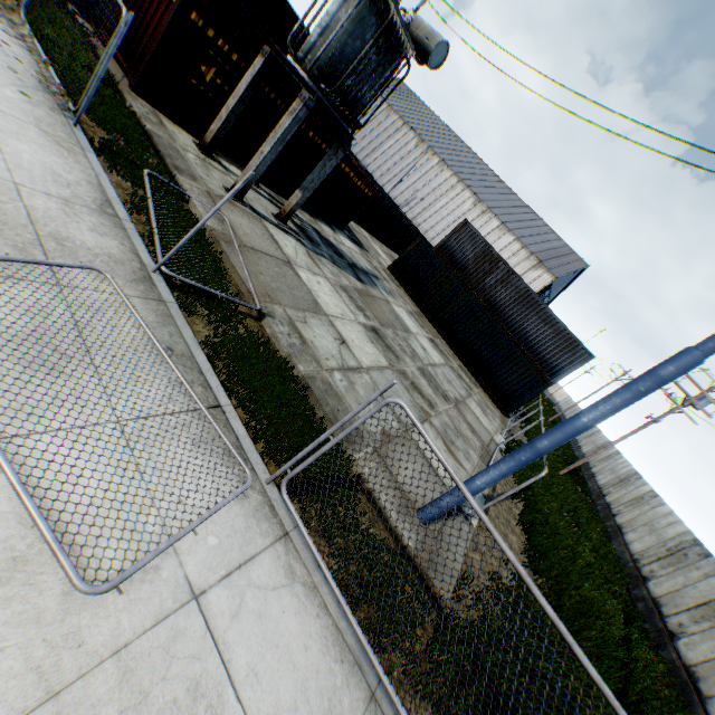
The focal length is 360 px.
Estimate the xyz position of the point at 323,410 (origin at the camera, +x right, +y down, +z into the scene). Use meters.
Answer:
(-0.65, 1.01, 6.84)

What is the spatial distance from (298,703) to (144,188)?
28.6ft

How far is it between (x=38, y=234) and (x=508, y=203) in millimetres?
58615

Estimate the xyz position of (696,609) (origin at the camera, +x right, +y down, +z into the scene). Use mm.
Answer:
(12463, 9260, 13141)

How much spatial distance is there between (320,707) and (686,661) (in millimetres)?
15365

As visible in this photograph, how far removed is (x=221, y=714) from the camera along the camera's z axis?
279 centimetres

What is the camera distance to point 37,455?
2990 millimetres

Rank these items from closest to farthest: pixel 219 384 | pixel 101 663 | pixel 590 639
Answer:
1. pixel 101 663
2. pixel 219 384
3. pixel 590 639

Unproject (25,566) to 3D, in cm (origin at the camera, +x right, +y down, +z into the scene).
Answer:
(-234, 148, 252)

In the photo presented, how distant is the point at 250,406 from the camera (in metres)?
5.44

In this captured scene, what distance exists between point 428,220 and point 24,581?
53.3 metres

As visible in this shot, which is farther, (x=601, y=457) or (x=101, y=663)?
(x=601, y=457)

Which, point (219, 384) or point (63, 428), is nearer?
point (63, 428)

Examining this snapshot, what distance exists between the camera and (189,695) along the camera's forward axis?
272 centimetres

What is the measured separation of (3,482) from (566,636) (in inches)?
187

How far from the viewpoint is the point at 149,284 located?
541 centimetres

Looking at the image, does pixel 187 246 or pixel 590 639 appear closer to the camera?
pixel 187 246

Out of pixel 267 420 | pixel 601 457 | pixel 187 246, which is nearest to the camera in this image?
pixel 267 420

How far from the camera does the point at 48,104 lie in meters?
6.53

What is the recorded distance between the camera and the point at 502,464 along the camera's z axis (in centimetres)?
615

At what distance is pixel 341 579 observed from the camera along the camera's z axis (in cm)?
455

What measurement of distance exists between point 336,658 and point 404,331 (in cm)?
1342

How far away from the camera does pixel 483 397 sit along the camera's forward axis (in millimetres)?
20219
